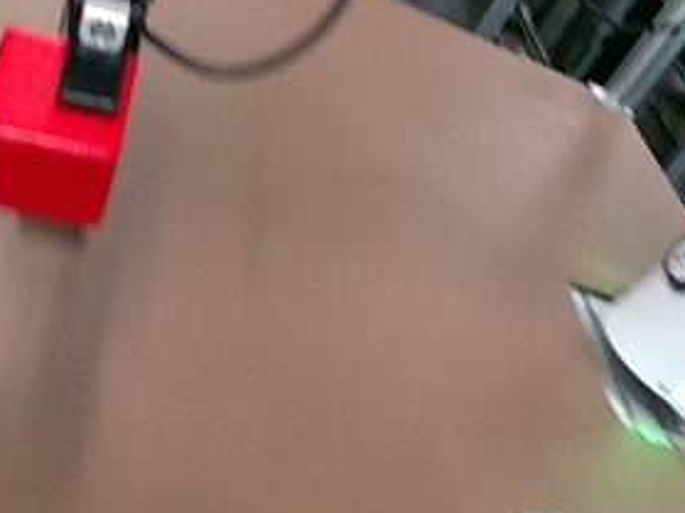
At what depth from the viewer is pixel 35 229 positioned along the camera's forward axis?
0.699 m

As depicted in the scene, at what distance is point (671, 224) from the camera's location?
4.278 feet

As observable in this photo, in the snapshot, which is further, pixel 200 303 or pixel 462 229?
pixel 462 229

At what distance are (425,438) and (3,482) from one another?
1.060 feet

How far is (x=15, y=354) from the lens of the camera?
606 mm

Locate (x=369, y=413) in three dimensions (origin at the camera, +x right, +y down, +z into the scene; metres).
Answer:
(0.019, 0.117, 0.728)

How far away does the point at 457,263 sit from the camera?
95.9 centimetres

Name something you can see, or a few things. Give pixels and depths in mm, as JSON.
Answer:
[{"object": "red block", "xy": [55, 128], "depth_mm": 383}]

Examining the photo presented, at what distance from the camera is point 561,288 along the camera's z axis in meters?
1.021

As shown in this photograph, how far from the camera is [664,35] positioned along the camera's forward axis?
5.240 feet

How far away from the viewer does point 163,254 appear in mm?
748

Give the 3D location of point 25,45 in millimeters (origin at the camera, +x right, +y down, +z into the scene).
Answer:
(-143, -95, 415)

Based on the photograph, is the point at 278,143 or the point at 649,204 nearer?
the point at 278,143

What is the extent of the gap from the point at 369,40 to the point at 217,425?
30.85 inches

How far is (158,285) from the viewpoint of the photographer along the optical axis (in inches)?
28.30

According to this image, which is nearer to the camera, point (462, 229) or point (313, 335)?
point (313, 335)

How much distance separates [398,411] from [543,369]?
19.8 cm

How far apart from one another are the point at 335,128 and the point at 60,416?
54.8 cm
